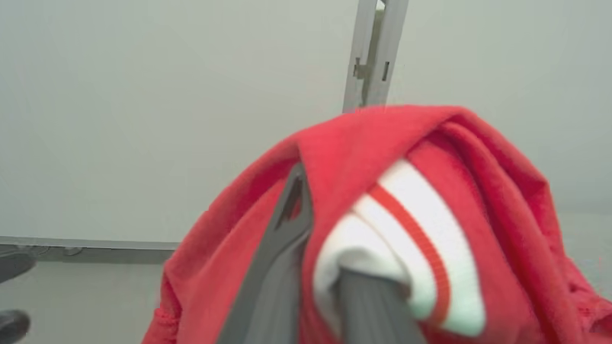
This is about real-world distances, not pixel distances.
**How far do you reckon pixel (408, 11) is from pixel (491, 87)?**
0.215 meters

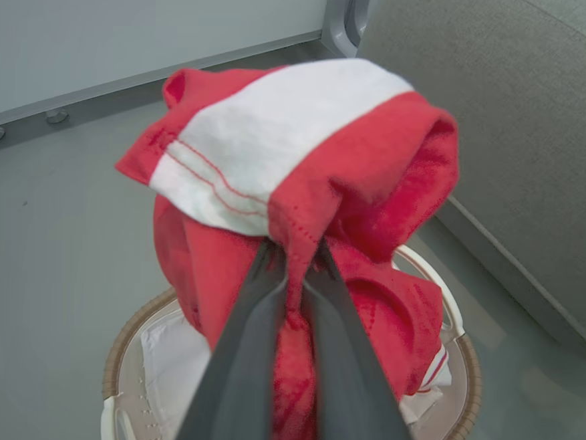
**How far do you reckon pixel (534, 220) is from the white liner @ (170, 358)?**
0.423 meters

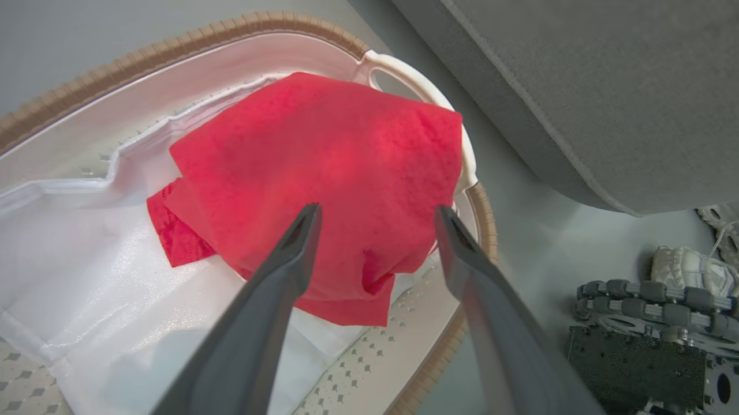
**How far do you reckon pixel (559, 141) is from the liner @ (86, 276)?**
0.426 meters

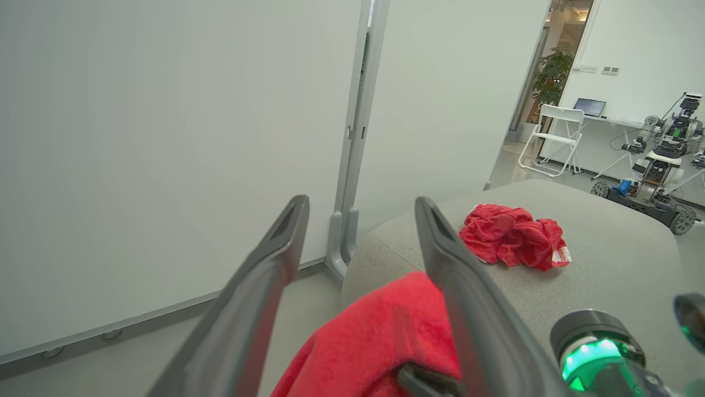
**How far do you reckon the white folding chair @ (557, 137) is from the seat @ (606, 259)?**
3.338 meters

